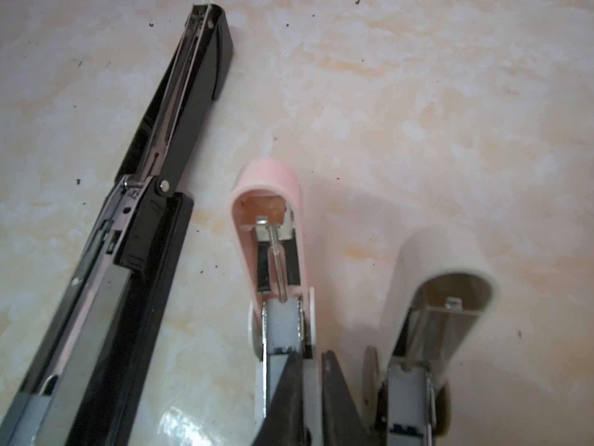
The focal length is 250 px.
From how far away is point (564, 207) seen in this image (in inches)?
4.95

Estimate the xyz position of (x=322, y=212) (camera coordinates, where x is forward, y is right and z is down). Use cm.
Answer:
(14.3, 1.5, -0.6)

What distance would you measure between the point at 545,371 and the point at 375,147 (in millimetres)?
131

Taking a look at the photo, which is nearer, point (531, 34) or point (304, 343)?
point (304, 343)

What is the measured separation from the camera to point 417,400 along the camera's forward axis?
0.087 metres

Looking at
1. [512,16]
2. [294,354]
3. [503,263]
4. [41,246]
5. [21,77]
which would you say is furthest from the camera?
[21,77]

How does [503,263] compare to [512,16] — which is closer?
[503,263]

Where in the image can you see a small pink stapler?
(265, 185)

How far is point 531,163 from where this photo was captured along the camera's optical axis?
0.137 meters

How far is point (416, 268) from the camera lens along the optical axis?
60 mm

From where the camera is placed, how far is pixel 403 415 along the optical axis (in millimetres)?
87

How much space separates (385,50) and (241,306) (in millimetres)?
197

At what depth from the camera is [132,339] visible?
12.3 centimetres

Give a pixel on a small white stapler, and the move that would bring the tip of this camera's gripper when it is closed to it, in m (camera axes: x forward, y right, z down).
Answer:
(419,255), offset (-0.032, 0.027, -0.043)

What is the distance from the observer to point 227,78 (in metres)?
0.195

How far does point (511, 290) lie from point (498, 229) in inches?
1.17

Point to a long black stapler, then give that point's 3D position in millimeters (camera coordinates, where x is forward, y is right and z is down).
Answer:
[141, 239], at (126, -75, 7)

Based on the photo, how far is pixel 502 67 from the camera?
0.547ft

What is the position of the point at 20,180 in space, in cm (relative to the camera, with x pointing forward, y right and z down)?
(18.1, -18.7, -2.7)

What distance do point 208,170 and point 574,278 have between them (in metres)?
0.205
